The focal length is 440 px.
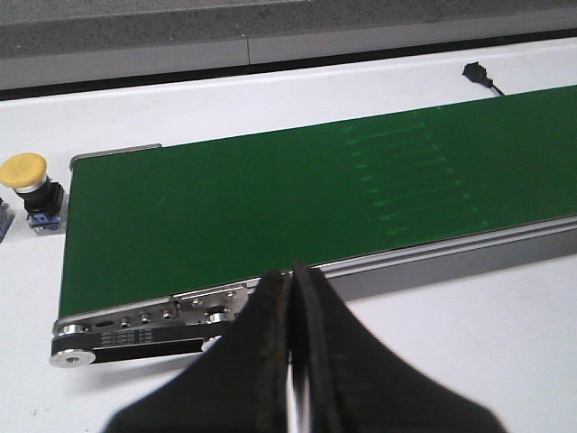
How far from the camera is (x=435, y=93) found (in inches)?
21.98

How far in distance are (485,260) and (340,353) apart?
34.9 centimetres

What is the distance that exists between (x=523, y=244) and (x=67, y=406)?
1.255 ft

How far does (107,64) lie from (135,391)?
1.254 feet

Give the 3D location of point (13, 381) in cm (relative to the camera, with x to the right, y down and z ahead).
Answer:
(-21.1, 14.1, 33.9)

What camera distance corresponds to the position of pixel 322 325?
3.43 inches

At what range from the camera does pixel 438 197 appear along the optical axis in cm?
36.7

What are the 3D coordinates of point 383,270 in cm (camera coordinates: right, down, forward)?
(7.5, 5.9, 35.4)

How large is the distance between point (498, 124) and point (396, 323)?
21.0cm

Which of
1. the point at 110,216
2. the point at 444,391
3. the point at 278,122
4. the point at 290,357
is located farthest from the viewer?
the point at 278,122

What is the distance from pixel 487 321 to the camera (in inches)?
14.64

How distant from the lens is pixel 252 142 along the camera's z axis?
40.6 cm

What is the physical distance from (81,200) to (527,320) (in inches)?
15.05

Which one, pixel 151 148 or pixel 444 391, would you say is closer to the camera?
pixel 444 391

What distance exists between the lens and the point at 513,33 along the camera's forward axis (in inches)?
24.80

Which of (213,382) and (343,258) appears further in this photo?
(343,258)

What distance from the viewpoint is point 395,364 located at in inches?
2.90

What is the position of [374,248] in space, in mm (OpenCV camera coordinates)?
(65, 40, 336)

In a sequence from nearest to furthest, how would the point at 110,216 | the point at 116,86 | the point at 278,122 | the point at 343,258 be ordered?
the point at 343,258, the point at 110,216, the point at 278,122, the point at 116,86

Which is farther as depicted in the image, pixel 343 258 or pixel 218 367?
pixel 343 258

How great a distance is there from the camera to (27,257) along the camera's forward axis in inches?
16.05

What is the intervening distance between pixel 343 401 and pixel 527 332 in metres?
0.365

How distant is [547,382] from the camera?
0.341 m
